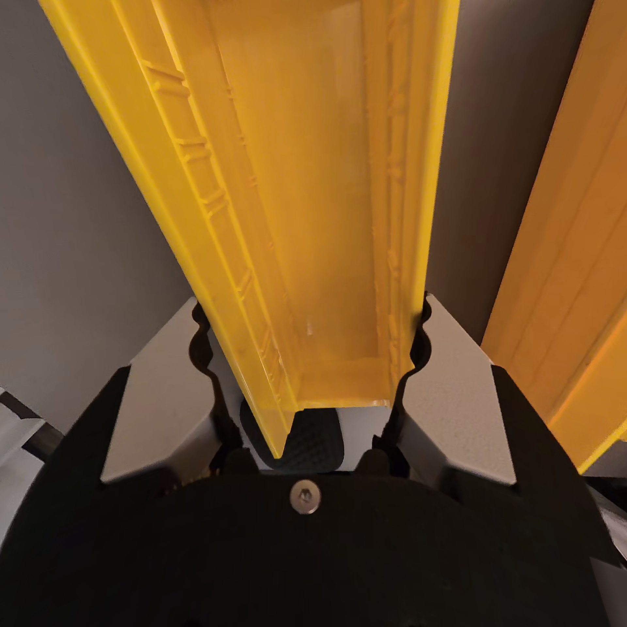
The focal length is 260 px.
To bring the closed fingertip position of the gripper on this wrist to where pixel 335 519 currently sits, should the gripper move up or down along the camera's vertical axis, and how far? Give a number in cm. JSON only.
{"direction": "down", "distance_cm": 5.1}

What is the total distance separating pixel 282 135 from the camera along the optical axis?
16.2cm

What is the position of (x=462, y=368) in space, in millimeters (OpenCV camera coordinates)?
(47, 17, 83)

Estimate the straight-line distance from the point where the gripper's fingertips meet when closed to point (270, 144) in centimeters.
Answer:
9.7

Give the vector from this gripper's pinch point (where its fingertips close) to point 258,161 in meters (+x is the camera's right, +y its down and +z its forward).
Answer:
(-0.035, -0.085, 0.019)

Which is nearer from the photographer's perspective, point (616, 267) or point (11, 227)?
point (616, 267)

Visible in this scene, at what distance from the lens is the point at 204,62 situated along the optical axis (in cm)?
12.9

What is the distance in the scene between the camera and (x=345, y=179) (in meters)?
0.174

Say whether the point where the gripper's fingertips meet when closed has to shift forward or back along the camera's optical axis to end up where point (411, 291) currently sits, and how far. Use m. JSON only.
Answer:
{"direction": "back", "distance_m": 0.035}

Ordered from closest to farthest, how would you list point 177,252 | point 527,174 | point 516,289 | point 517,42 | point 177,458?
point 177,458 < point 177,252 < point 517,42 < point 527,174 < point 516,289

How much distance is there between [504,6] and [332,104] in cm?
9.0

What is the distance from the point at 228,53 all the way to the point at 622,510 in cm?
70.2

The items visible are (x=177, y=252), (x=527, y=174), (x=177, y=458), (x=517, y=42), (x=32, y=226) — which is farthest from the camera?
(x=32, y=226)

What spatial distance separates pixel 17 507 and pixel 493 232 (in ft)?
10.695

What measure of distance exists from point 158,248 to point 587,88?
0.284 meters

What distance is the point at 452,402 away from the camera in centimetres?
7.2

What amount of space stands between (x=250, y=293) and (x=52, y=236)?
19.9cm

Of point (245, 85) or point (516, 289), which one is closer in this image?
point (245, 85)

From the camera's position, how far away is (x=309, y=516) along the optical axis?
4.8cm

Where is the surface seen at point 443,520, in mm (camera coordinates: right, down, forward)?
(23, 37, 47)

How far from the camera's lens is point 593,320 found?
0.124 metres

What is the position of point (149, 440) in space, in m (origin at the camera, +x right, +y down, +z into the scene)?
(-0.040, 0.031, 0.064)

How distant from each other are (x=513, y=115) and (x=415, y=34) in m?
0.109

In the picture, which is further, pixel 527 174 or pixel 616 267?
pixel 527 174

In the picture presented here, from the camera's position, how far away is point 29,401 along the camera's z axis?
0.377m

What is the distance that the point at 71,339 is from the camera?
0.294m

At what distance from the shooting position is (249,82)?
0.490ft
